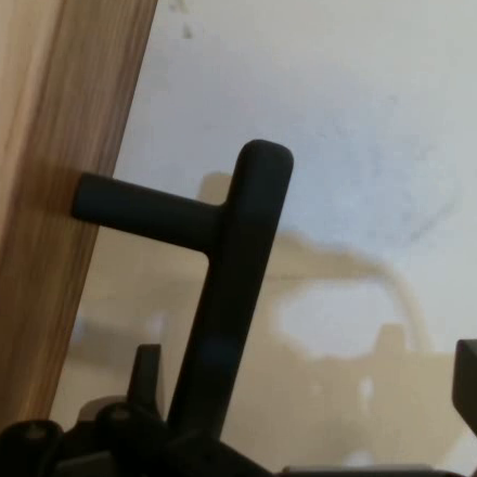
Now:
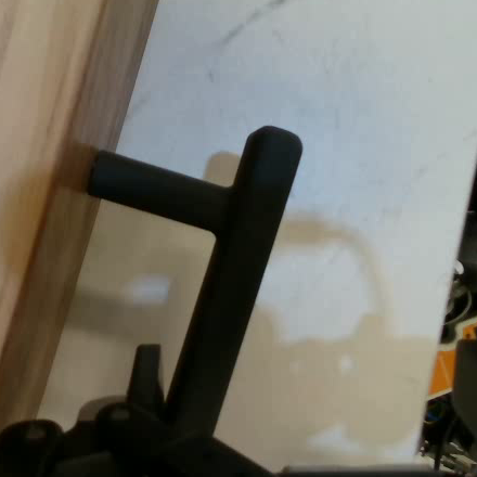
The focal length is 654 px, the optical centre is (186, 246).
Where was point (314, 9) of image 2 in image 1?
out of view
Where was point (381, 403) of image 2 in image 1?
out of view
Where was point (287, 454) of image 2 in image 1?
out of view
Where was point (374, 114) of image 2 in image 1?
out of view
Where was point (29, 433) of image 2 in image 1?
on the gripper
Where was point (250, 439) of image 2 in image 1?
out of view
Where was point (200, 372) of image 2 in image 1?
moved
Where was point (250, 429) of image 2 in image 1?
out of view
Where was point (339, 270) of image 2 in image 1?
out of view
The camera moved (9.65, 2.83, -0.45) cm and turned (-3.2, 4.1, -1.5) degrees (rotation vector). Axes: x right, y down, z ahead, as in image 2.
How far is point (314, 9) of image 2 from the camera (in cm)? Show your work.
In image 1: out of view, so can't triangulate
Depth ≈ 24.7 cm
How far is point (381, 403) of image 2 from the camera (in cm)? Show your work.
In image 1: out of view, so can't triangulate
Depth ≈ 25.7 cm
